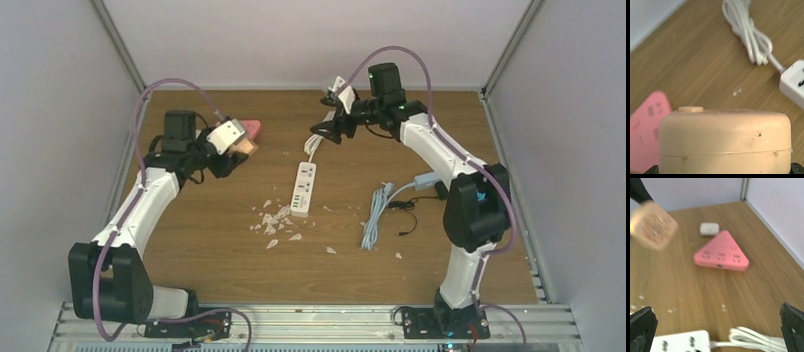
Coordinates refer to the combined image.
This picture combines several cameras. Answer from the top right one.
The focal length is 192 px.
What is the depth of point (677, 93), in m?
0.346
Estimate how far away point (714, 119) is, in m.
0.076
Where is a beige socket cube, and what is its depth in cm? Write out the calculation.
Location: (724, 150)
Opposite edges: (659, 165), (790, 165)
Size in pixels = 790 - 659 = 131 px
Physical size ~ 5.5 cm
Distance from the camera = focal length * physical size / size in pixels = 192 * 5.5 / 131 = 8.1 cm
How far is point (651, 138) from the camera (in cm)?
27.9
